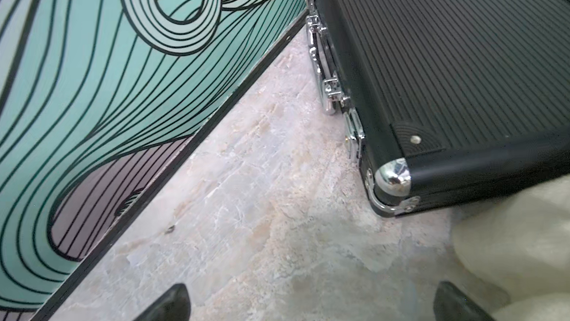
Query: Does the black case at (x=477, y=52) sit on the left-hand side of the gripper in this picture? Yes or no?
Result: no
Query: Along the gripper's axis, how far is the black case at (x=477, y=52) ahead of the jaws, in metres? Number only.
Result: 0.126
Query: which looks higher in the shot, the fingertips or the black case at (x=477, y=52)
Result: the black case at (x=477, y=52)
